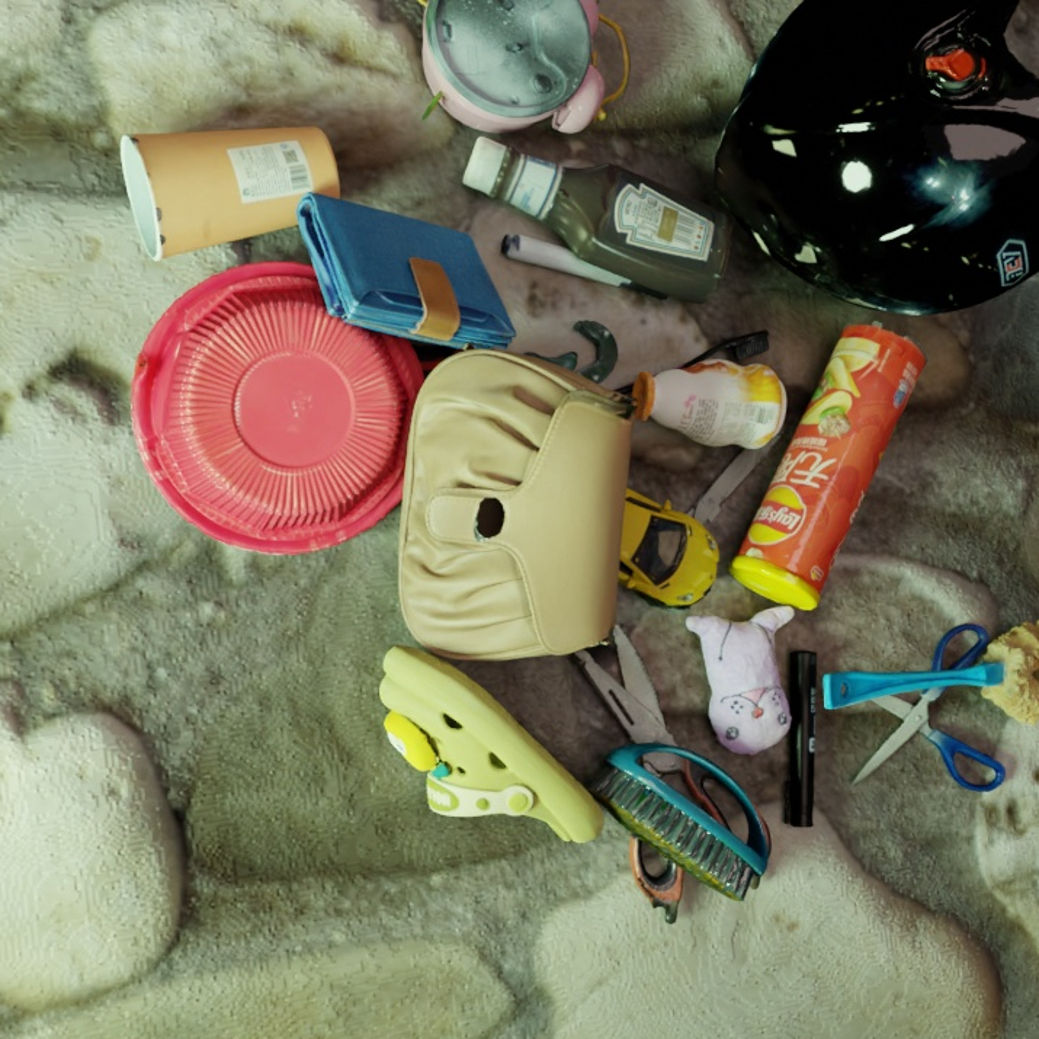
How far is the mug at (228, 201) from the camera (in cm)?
86.0
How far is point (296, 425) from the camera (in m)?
0.82
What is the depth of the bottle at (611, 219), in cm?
95.6
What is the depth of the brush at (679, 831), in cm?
93.3
